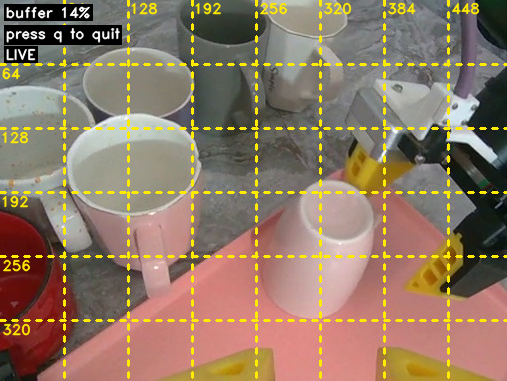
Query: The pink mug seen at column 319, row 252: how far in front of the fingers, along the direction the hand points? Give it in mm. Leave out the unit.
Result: 185
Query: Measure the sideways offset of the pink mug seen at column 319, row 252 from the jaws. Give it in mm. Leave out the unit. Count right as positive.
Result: -3
